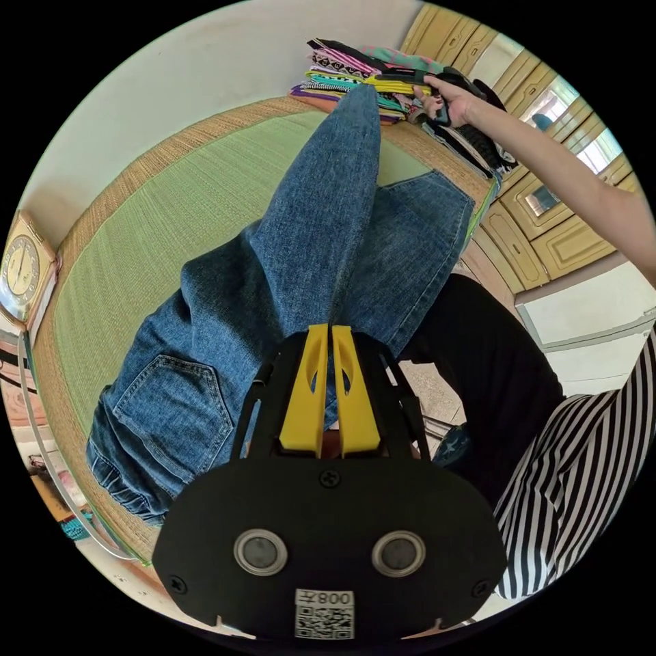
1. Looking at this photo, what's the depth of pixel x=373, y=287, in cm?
29.5 centimetres
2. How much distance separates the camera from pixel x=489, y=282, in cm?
121.1 centimetres
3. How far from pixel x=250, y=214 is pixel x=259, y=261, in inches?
5.8 inches
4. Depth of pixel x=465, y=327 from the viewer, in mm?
300 millimetres
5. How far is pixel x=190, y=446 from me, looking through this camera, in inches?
7.7 inches
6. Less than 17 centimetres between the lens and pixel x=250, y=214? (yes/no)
No
